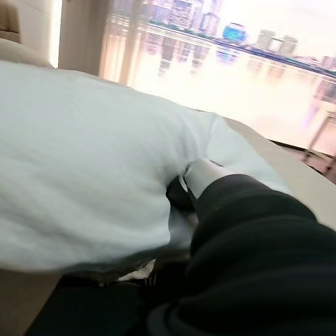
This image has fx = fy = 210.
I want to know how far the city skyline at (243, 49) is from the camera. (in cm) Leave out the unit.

254

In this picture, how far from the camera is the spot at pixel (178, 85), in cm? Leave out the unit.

280

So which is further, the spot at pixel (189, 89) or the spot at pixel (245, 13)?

spot at pixel (189, 89)

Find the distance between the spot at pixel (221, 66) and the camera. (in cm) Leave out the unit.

265

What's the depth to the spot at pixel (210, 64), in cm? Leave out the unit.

265

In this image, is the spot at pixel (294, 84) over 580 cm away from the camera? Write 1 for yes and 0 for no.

0

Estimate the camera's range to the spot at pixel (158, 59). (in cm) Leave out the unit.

266

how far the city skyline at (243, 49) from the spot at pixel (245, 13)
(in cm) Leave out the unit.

33

